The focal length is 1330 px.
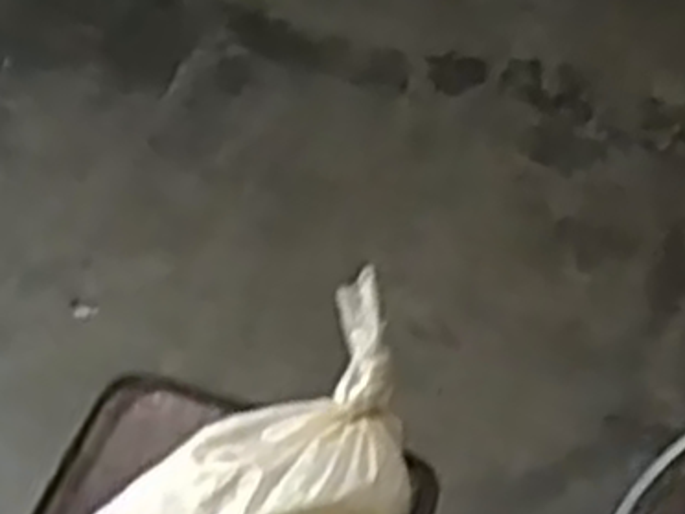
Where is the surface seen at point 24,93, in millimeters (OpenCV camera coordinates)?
(-234, -121, 1023)

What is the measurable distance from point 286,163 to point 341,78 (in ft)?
0.310

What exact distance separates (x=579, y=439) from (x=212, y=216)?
0.305 meters

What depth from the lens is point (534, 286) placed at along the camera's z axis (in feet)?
2.970

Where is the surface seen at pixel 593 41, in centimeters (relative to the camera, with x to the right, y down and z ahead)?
(19.8, -17.0, 104.8)

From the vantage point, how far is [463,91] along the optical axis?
1013 mm

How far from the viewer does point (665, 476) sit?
1.673ft

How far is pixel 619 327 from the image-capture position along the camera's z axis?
88.4 cm

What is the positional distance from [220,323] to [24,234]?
156 millimetres

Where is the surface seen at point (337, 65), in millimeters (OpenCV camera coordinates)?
(-3, -146, 1035)

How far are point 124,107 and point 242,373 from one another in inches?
10.04

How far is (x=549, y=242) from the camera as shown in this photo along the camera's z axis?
92.5cm

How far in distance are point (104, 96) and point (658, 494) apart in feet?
2.084

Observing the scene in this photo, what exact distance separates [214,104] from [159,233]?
0.128 m

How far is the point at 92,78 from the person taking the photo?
103.5 centimetres

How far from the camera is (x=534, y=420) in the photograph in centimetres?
84.0

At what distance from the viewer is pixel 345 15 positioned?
1.074 metres

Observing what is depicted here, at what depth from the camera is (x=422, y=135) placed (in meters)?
0.986
